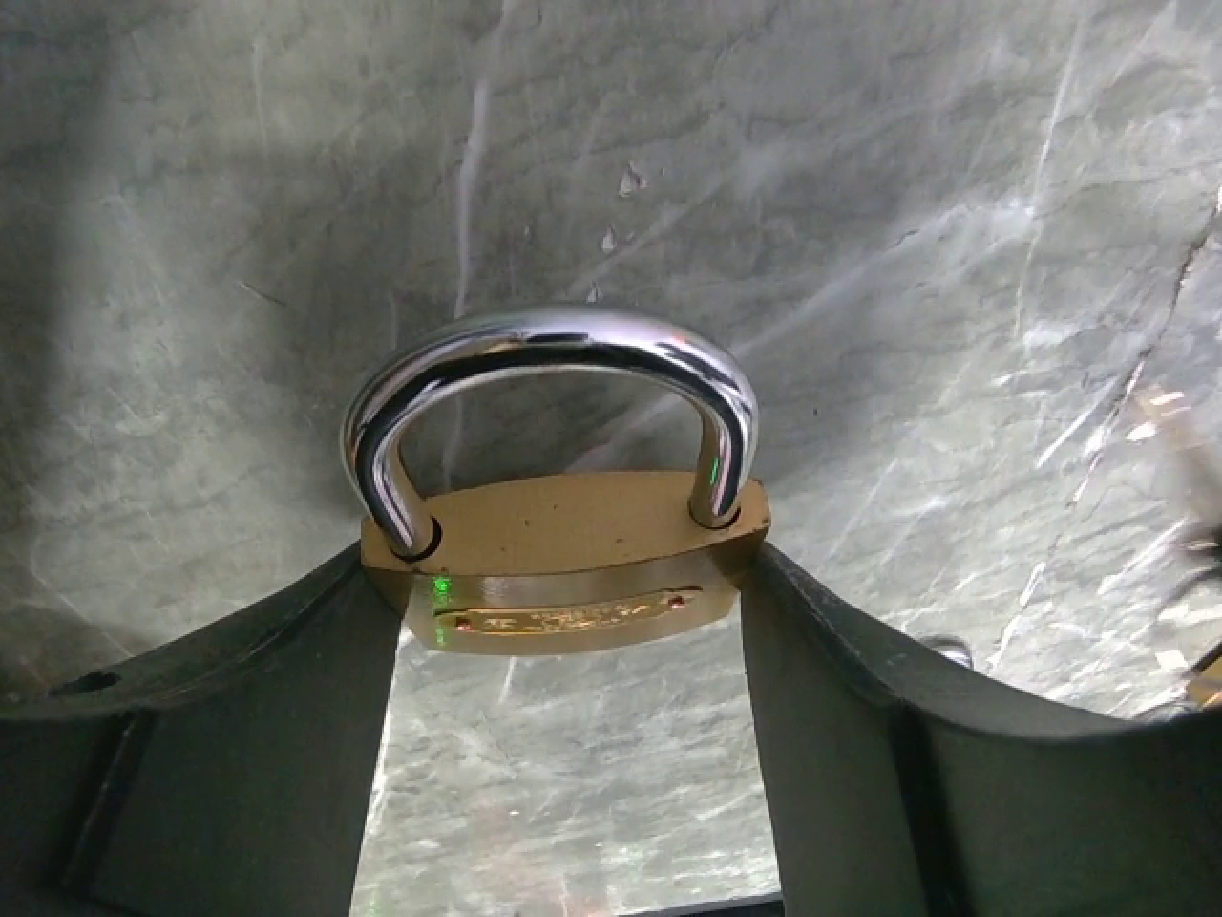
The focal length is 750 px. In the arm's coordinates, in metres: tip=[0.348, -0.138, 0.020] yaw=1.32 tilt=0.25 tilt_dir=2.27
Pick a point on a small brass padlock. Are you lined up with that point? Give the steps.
Small brass padlock: pixel (604, 558)
Spot straight below the gripper: (578, 552)
Offset right in the image ~ 0.002 m
Offset up in the image ~ 0.019 m
Image right, in the arm's axes = (cos(yaw), sin(yaw)) = (cos(1.32), sin(1.32)) = (0.248, 0.969)
Image up, in the arm's axes = (-sin(yaw), cos(yaw)) = (-0.969, 0.248)
Move = offset right * image right + offset up * image up = 0.002 * (0.248, 0.969) + 0.019 * (-0.969, 0.248) = (-0.018, 0.007) m
Target = tip + move = (0.348, -0.138) + (-0.018, 0.007) = (0.330, -0.131) m
Distance to move = sqrt((-0.018)**2 + 0.007**2) = 0.019 m
Lined up (within 0.02 m)? 0.019 < 0.02, so yes
